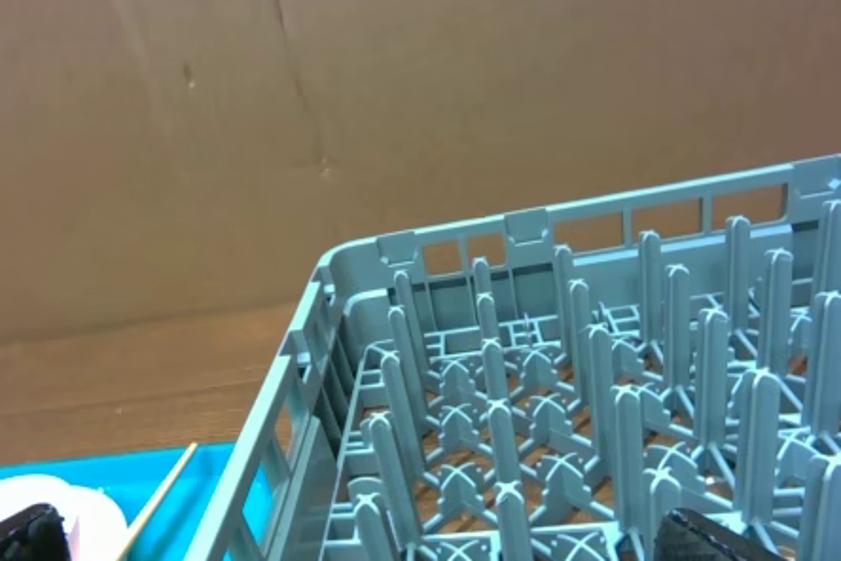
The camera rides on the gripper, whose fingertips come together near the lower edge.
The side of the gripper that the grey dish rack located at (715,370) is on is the right.
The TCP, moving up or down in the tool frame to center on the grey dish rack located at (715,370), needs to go 3 inches down.
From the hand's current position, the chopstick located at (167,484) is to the left.
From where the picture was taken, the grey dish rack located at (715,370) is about 12 inches away.
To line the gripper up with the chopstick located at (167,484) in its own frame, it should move 5 inches left and 7 inches down.
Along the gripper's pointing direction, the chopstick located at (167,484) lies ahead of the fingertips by 9 inches.
